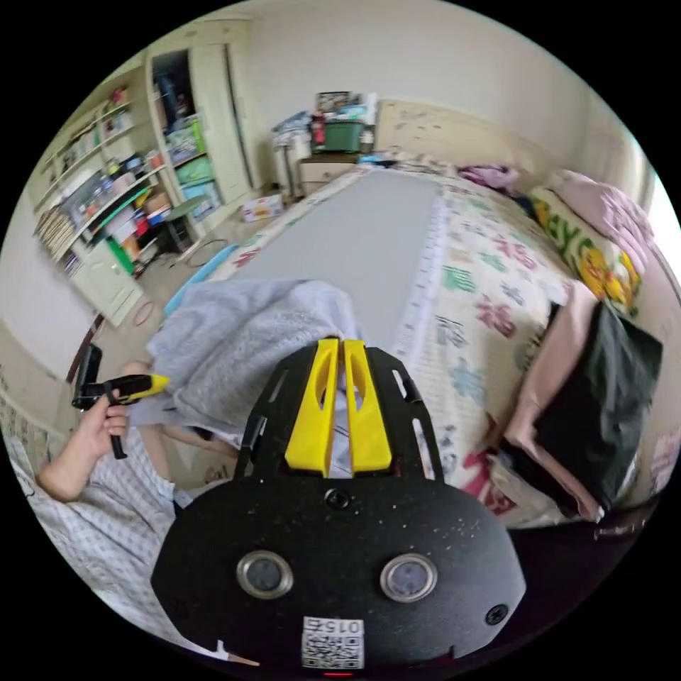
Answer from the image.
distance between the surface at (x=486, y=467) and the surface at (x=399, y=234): 0.623 m
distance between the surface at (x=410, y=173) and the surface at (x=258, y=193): 1.903 m
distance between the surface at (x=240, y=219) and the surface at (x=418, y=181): 1.754 m
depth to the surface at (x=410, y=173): 1.003 m
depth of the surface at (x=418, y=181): 0.897 m
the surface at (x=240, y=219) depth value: 1.689 m
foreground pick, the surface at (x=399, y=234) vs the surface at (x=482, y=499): the surface at (x=482, y=499)
